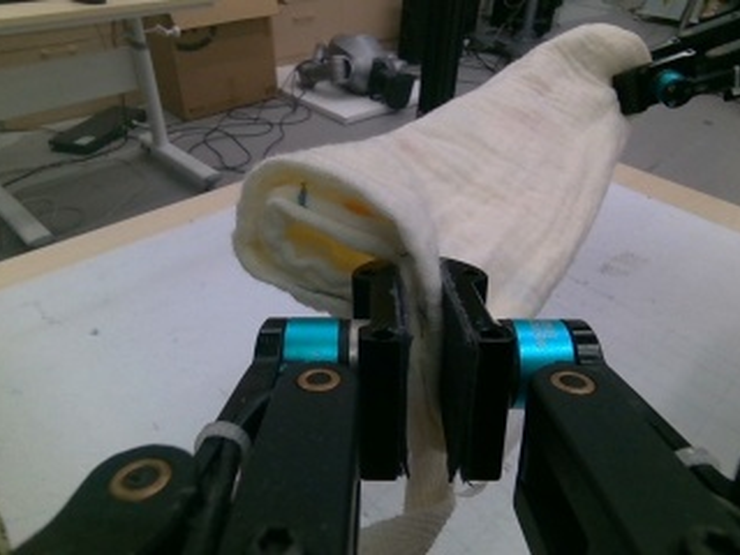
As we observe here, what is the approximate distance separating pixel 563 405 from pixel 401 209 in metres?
0.054

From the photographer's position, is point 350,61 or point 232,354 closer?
point 232,354

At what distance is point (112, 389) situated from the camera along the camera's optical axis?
0.310m

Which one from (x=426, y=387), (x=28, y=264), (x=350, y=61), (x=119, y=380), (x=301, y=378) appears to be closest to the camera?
(x=301, y=378)

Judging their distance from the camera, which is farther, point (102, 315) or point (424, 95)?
point (424, 95)

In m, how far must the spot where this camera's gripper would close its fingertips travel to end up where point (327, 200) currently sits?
0.031

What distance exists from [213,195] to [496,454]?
19.77 inches

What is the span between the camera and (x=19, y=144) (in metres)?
2.070

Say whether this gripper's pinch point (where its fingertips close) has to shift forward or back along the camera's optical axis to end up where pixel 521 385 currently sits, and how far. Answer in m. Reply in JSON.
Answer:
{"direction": "back", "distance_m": 0.033}

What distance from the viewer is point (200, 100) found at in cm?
228.8

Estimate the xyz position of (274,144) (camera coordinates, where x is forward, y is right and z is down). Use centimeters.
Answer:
(214.4, -41.3, -57.1)

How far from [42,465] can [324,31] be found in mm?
3081

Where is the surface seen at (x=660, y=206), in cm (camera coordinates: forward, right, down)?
(52.4, 30.3, -7.4)

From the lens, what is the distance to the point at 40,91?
5.207 feet

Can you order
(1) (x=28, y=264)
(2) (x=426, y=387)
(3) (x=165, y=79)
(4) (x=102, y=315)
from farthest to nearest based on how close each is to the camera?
(3) (x=165, y=79), (1) (x=28, y=264), (4) (x=102, y=315), (2) (x=426, y=387)

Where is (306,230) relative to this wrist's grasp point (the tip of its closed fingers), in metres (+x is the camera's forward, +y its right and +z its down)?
(0.007, -0.025, -0.018)

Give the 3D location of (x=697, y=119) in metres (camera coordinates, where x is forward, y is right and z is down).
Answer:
(2.605, 1.703, -0.825)

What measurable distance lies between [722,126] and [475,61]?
1.498 metres

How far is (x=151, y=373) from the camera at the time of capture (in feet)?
1.054

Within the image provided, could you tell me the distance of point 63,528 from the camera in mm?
48

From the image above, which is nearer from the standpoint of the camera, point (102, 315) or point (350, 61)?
point (102, 315)

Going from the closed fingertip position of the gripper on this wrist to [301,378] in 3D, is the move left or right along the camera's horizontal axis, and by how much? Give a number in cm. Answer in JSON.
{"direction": "left", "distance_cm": 1.9}

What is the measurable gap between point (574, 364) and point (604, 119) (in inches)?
8.76

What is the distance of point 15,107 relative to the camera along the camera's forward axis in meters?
1.556

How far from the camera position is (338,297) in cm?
12.8

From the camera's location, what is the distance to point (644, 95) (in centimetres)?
26.9

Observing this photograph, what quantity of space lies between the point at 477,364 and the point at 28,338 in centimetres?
36.6
